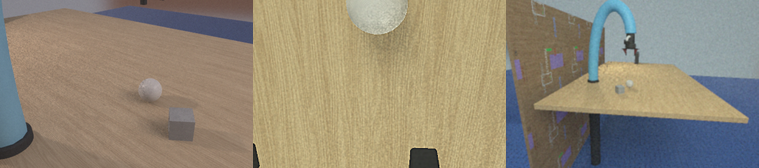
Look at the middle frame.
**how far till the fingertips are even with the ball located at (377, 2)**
175 millimeters

